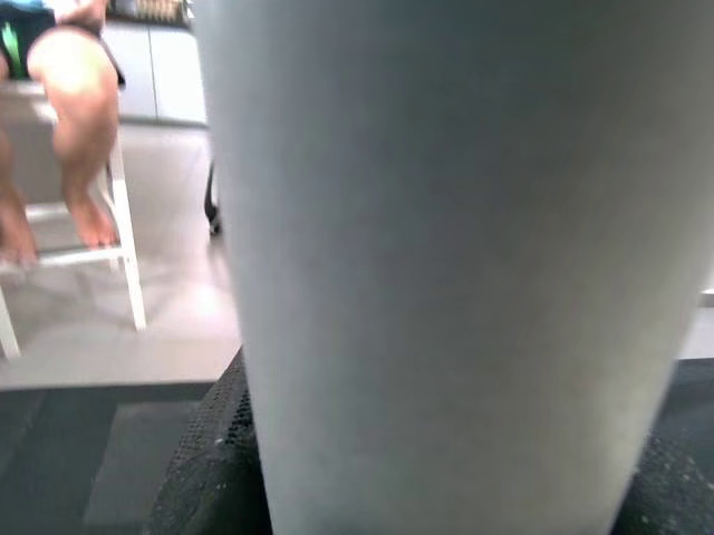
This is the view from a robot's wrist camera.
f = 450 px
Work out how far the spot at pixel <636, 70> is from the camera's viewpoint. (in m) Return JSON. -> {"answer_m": 0.039}
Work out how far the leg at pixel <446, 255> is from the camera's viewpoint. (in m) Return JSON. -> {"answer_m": 0.046}
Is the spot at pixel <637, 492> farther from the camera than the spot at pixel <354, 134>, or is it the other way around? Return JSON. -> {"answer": "spot at pixel <637, 492>"}
